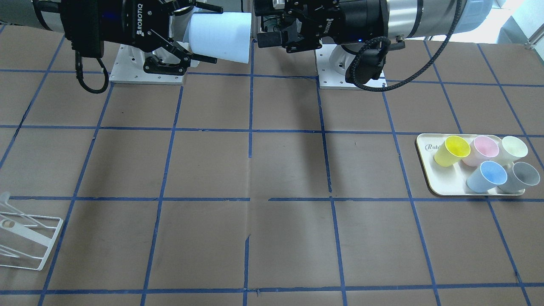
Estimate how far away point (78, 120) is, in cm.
95.3
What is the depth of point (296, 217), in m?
0.830
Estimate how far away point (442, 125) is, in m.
1.015
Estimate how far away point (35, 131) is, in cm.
93.2
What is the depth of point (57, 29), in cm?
40.0
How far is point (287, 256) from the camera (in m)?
0.776
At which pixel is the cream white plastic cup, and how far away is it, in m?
(511, 149), 0.920 m
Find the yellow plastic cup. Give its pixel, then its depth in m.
(454, 148), 0.920 m
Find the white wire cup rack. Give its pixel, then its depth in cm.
(26, 241), 76.0 cm
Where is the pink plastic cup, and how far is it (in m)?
(482, 148), 0.919 m
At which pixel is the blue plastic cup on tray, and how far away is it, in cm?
(488, 174), 87.1 cm
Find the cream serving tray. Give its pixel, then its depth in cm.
(451, 180), 90.7 cm
